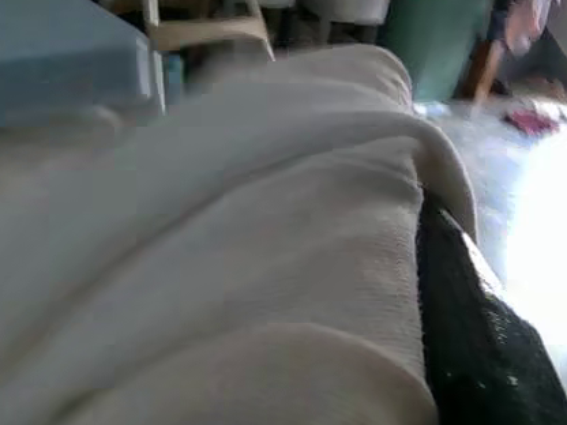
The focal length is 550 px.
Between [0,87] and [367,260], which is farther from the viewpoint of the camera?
[0,87]

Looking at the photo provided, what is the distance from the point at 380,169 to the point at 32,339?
59mm

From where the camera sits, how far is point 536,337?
0.066m

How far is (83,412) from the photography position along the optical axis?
7.0cm

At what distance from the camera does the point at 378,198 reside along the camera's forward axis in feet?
0.259

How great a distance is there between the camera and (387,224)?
0.243ft

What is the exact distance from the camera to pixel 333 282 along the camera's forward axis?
2.57 inches

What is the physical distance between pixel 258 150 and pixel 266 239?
0.070 ft

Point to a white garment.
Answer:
(217,315)

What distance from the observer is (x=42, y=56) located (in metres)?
0.377

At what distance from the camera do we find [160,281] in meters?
0.076

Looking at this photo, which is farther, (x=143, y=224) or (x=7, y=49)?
(x=7, y=49)

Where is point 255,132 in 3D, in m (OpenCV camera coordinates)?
(-0.005, -0.014, 0.094)

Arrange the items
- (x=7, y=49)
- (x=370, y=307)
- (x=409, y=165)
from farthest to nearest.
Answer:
(x=7, y=49), (x=409, y=165), (x=370, y=307)

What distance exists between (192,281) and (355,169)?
2.9 centimetres

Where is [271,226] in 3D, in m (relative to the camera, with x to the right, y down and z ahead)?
(-0.002, 0.002, 0.075)

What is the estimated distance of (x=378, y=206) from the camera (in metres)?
0.077
